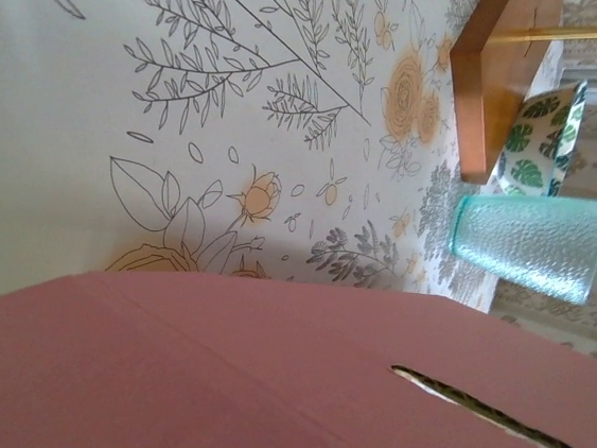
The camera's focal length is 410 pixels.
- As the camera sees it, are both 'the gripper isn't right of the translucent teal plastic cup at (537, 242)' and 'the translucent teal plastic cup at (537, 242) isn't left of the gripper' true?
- Yes
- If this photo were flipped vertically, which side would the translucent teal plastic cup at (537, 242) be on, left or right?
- Right
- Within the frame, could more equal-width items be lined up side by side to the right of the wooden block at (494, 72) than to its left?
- No
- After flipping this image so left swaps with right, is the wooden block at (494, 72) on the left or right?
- Left
